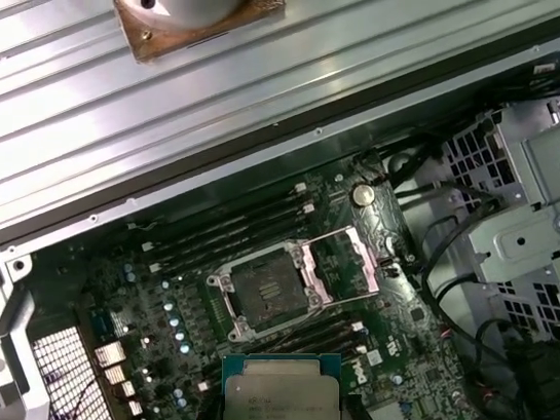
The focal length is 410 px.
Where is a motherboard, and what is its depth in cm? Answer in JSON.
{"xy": [296, 266], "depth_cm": 38.0}
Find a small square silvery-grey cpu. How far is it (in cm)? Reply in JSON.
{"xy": [283, 418], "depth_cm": 14.9}
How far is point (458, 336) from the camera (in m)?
0.39
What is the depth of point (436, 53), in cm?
40.6
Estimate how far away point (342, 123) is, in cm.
23.3
